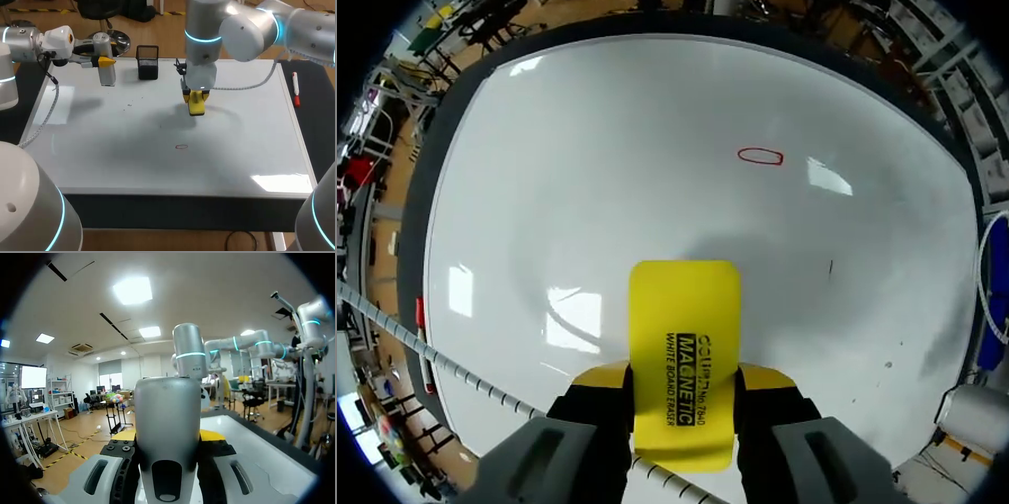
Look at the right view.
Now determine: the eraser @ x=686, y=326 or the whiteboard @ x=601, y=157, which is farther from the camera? The whiteboard.
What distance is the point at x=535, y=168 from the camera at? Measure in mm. About 179 mm.
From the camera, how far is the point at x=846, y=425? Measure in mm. About 146 mm.
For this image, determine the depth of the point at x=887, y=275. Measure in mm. About 156 mm.
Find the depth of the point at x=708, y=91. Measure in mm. About 177 mm.
